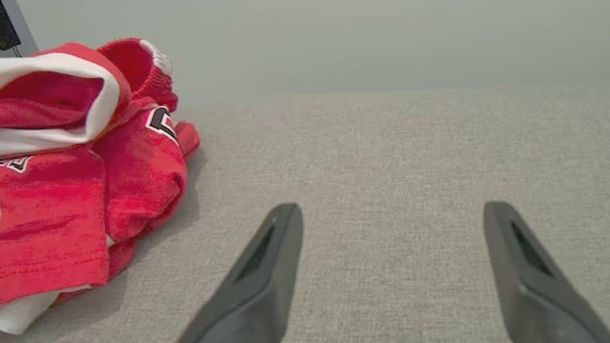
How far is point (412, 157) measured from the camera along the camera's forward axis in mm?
314

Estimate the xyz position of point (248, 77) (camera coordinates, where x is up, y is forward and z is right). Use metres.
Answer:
(0.154, 0.791, -0.089)

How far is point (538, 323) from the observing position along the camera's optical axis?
0.067 metres

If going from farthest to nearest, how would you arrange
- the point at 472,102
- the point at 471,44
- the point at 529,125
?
the point at 471,44
the point at 472,102
the point at 529,125

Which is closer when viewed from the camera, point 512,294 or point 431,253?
point 512,294

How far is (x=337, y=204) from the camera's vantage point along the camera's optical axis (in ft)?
0.931

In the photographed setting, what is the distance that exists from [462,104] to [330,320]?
0.251 m

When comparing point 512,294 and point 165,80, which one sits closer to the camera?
point 512,294

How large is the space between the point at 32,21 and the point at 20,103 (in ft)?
2.216

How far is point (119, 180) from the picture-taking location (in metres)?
0.282

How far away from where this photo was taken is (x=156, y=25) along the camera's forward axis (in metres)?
0.781

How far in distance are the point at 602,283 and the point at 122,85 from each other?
26.5cm

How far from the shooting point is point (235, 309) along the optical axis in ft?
0.257

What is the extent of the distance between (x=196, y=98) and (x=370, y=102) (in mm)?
475

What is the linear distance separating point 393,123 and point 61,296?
249 millimetres

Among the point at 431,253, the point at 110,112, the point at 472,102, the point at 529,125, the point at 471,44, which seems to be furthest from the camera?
the point at 471,44

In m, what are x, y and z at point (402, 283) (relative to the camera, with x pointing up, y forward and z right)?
(-0.056, 0.219, 0.048)

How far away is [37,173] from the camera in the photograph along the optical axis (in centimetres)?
26.2

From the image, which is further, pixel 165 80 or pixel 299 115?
pixel 299 115

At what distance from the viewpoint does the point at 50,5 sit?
0.805m

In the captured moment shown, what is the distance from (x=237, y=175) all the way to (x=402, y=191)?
0.123 m

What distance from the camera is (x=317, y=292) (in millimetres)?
228

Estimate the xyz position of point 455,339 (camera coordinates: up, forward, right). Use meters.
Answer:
(-0.074, 0.187, 0.065)
